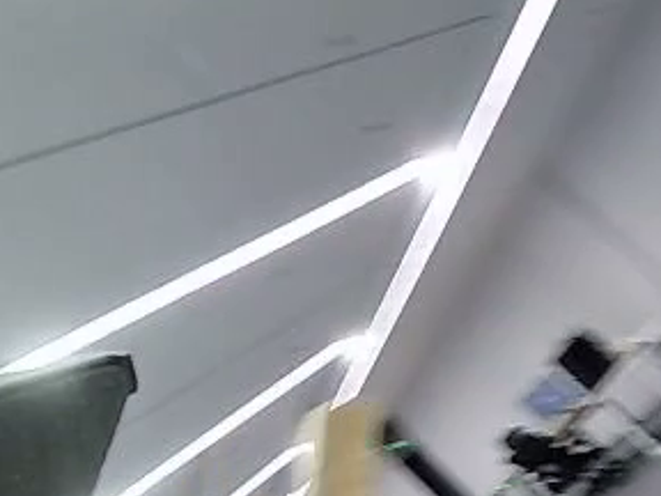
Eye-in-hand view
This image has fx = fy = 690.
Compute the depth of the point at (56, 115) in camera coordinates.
2.270 m
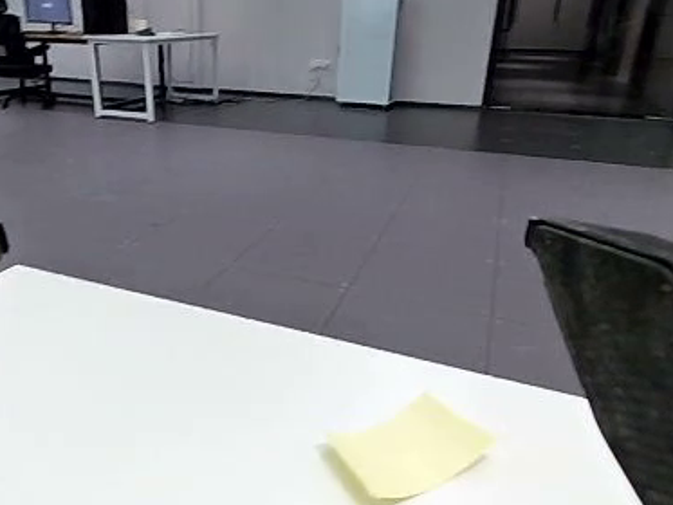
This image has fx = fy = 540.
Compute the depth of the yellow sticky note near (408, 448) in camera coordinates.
0.316 m
